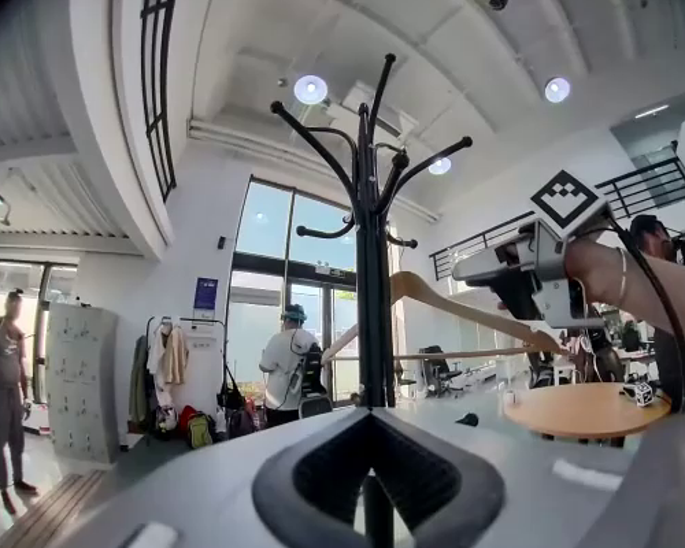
Quick one: depth of the coat rack located at (369, 229)?
A. 0.2 m B. 0.4 m
B
Guess how far the spot at pixel (328, 215) is from the lens.
A. 3.0 m B. 1.9 m C. 4.8 m D. 1.2 m
C
How far is the coat rack located at (369, 229) away from the spot at pixel (176, 300)?
A. 3.3 m B. 1.6 m
A
what is distance between the spot at pixel (202, 408) and the spot at pixel (328, 215)
A. 2.6 m B. 7.2 m C. 11.9 m D. 4.4 m
D
How far from the camera would you say the spot at pixel (530, 185) is?
A. 6.0 m B. 3.4 m
B
Which one's nearer, the spot at pixel (230, 178) or the spot at pixel (202, 408)?
A. the spot at pixel (230, 178) B. the spot at pixel (202, 408)
B
What is the distance between the spot at pixel (478, 197) and the spot at pixel (189, 234), measured point to point?
A. 6.1 m B. 3.1 m C. 23.8 m D. 12.1 m
A
Looking at this photo, what's the depth of the spot at pixel (478, 197)?
A. 4.5 m B. 9.7 m
A
